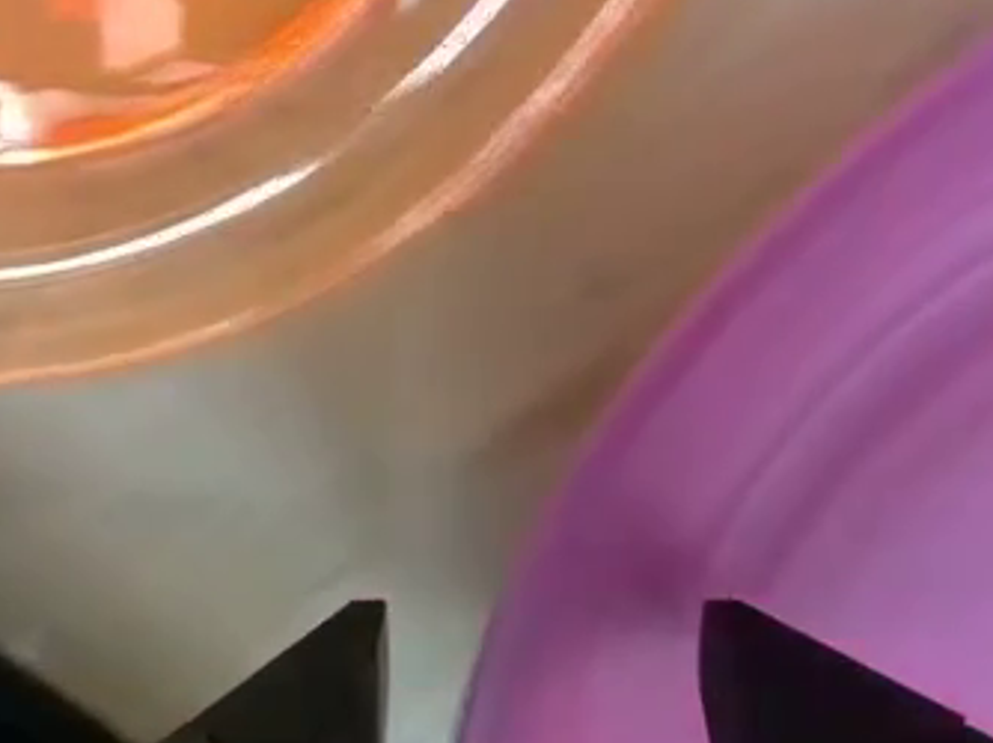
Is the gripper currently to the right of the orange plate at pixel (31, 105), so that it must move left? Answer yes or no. yes
